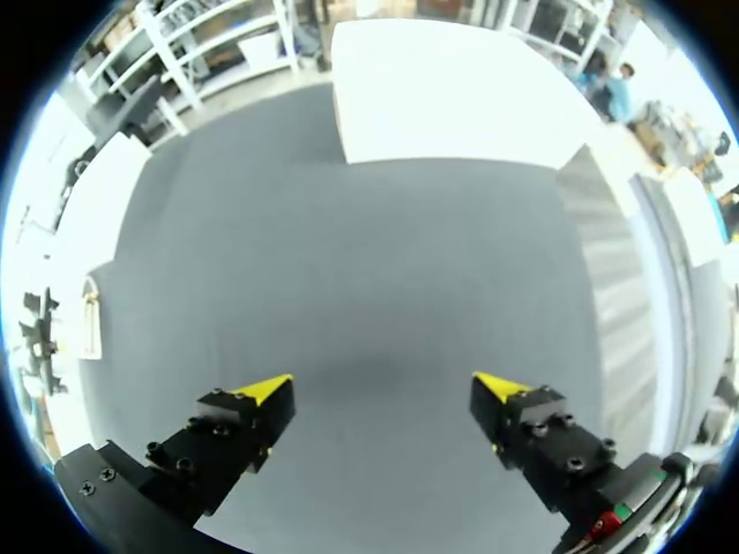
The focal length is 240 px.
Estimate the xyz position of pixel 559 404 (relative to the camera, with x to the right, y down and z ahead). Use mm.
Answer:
(64, 42, 63)

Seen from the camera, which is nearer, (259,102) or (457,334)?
(457,334)

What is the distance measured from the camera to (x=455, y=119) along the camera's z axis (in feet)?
0.811

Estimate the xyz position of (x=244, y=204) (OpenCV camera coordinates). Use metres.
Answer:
(-0.201, -0.120, 0.306)

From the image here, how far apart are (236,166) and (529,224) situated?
47.1 centimetres

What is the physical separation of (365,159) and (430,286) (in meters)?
0.202

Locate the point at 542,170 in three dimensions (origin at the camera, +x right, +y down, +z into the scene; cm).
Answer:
(27.6, -20.0, 32.0)

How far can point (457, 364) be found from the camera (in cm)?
25.1

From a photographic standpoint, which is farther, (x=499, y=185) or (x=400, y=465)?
(x=499, y=185)

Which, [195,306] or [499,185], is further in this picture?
[499,185]

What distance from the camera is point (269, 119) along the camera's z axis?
357 mm

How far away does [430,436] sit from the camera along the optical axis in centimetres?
23.0

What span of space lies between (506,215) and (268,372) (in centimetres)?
36.3

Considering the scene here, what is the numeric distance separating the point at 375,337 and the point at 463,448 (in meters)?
0.168

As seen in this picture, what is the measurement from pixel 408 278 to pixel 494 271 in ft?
0.355

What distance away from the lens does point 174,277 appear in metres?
0.281

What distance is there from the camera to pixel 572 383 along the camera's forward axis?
0.774ft

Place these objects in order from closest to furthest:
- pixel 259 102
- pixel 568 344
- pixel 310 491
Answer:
1. pixel 310 491
2. pixel 568 344
3. pixel 259 102

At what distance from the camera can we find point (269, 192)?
1.016ft

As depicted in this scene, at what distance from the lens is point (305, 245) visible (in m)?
0.288

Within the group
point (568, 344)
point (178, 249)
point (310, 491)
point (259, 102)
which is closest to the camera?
point (310, 491)

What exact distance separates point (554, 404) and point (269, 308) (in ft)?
0.927

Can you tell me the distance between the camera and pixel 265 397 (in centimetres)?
8.5
